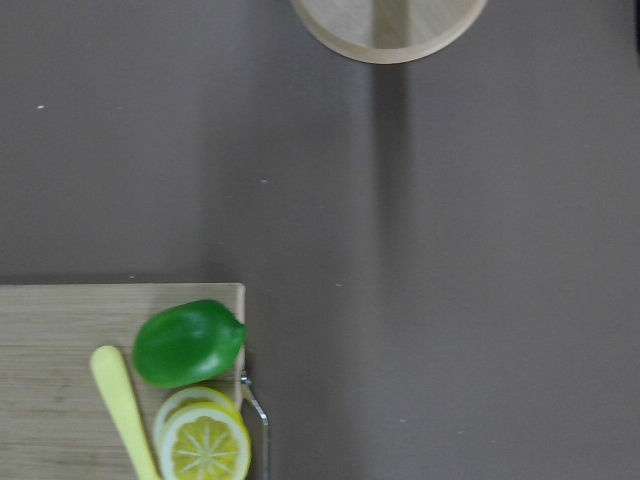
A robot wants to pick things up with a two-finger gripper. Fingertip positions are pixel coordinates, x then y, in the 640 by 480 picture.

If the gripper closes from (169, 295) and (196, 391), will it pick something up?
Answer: Yes

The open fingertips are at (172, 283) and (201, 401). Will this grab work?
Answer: Yes

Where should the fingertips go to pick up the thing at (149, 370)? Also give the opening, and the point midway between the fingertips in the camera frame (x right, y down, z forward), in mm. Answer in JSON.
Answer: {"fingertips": [[183, 287], [210, 391]], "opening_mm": 69, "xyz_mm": [-80, 65, 298]}

